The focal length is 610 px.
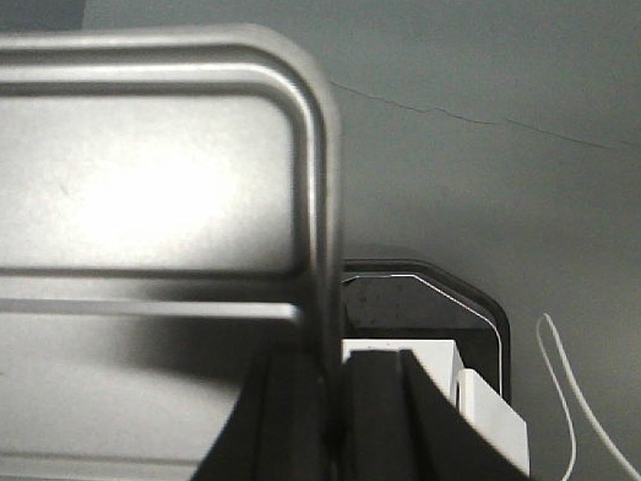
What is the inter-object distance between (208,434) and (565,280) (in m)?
0.919

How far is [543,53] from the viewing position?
916mm

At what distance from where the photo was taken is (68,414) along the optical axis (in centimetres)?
14.6

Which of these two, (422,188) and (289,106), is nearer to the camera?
(289,106)

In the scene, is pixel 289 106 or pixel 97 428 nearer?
pixel 289 106

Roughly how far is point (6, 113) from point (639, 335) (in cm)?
103.3

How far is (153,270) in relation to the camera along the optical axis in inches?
4.97

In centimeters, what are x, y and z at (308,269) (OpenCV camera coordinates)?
(-0.2, 0.6, 11.9)

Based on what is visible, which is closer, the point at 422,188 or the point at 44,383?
the point at 44,383

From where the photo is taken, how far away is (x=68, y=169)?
0.402 feet

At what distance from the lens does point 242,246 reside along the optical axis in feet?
0.398

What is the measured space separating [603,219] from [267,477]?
38.72 inches

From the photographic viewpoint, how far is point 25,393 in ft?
0.473

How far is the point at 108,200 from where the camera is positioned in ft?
0.405

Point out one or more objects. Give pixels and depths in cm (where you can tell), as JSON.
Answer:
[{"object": "white cable", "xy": [566, 410]}, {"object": "tray", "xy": [96, 174], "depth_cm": 12.2}]

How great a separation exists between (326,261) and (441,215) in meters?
0.877

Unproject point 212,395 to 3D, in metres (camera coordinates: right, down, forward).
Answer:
(-0.024, 0.035, 0.137)

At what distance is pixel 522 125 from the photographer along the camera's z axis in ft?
3.059
